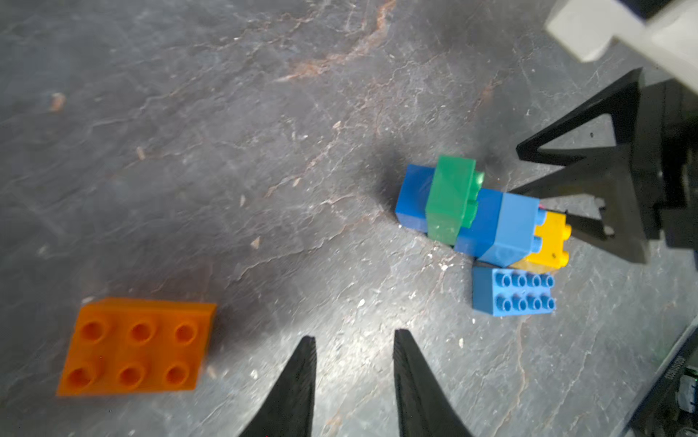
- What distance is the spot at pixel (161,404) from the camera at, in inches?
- That's 4.7 in.
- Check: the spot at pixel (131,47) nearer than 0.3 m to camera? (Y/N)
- Y
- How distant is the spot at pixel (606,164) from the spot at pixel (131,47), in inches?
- They're about 10.1 in apart.
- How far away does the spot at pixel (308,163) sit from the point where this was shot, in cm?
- 15.8 cm from the camera.
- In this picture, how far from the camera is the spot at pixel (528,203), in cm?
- Close to 14.1 cm.
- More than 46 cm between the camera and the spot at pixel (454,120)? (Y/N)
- N
